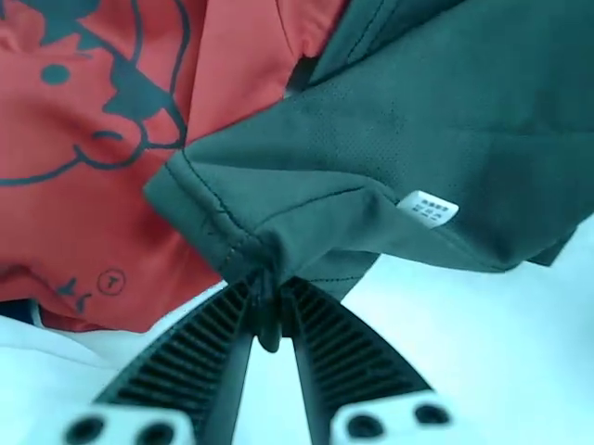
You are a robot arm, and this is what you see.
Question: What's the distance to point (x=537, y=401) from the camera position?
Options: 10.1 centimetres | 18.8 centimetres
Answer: 18.8 centimetres

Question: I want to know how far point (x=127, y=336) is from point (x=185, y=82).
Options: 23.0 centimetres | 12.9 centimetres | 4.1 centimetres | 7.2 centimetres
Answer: 12.9 centimetres

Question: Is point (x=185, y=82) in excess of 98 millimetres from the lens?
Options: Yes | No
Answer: Yes

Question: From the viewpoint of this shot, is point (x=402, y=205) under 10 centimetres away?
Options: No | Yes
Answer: No

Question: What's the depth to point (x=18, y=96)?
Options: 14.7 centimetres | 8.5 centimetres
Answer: 14.7 centimetres

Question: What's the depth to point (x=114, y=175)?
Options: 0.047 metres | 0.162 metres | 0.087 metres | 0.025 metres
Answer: 0.162 metres

